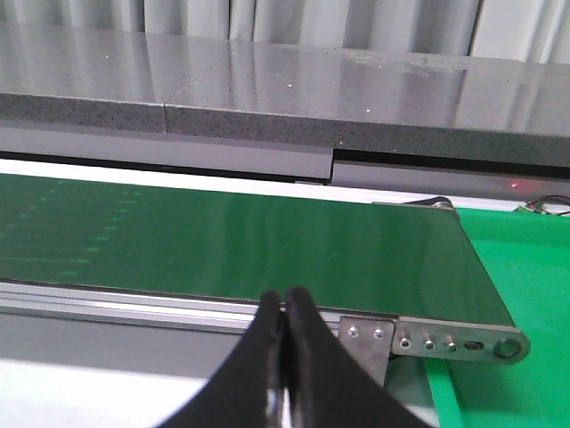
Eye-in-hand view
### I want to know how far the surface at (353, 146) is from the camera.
roughly 56.1 centimeters

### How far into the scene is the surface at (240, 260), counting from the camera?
roughly 31.9 centimeters

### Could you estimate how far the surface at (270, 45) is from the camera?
roughly 102.9 centimeters

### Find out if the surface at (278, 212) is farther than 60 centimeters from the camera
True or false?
false

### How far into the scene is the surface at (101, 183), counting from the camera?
roughly 41.4 centimeters

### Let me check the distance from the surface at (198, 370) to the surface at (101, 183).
roughly 20.0 centimeters

